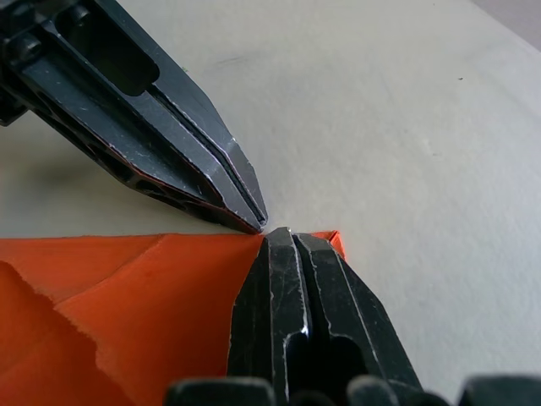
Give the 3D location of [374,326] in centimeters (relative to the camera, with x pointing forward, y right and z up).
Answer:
(6.2, 1.9, -2.4)

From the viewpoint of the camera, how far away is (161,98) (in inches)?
3.52

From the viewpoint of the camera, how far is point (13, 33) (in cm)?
7.5

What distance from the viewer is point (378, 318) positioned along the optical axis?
6.4 centimetres

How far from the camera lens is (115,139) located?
84mm

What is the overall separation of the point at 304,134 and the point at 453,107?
7.0 cm

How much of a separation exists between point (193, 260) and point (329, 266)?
1.73 inches

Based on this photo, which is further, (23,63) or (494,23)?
(494,23)

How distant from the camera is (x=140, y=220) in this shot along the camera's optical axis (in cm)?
10.8

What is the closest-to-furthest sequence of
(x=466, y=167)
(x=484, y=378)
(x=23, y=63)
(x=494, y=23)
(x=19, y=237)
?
(x=484, y=378) < (x=23, y=63) < (x=19, y=237) < (x=466, y=167) < (x=494, y=23)

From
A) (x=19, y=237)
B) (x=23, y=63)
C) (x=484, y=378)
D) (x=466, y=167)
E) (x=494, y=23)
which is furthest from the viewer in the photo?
(x=494, y=23)

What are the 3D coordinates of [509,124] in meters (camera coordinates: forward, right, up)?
(0.142, 0.104, 0.033)

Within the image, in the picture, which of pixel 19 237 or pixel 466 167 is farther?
pixel 466 167

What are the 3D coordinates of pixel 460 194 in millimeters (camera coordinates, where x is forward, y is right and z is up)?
(120, 69, 2)

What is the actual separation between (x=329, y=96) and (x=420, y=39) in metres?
0.067

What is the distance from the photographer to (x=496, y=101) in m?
0.149

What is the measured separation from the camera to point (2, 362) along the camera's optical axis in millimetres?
78

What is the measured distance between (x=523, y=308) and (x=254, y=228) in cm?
8.5

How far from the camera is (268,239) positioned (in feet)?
0.284

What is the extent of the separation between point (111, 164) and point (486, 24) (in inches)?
7.99

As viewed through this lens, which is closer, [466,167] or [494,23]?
[466,167]

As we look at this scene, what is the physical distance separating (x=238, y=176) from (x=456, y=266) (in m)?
0.075

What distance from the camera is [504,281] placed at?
4.05 inches
